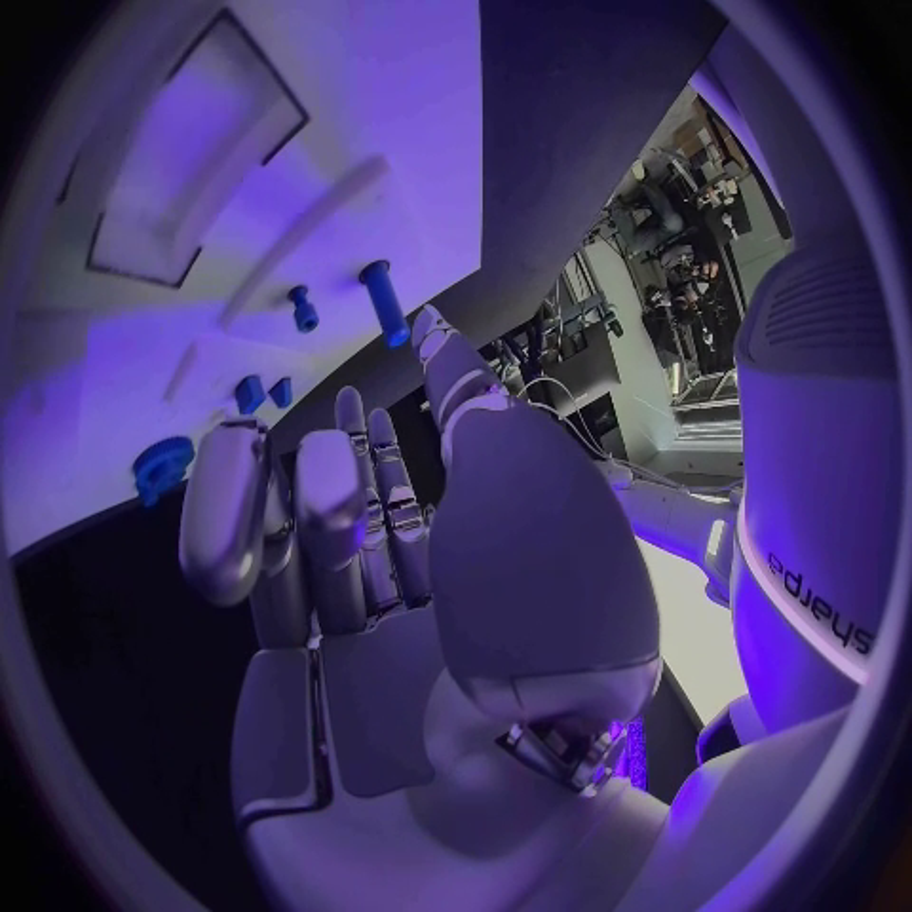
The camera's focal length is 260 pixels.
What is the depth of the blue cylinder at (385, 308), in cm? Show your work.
Physical span ≈ 4.7 cm
Edge pixels: (372, 264), (397, 346)
Span in pixels = √((397 - 372)² + (346 - 264)²) = 86 px
Distance = focal length · physical span / span in pixels = 260 · 4.7 / 86 = 14.2 cm
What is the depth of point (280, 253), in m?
0.091
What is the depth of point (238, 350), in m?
0.124
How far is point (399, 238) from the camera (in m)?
0.136
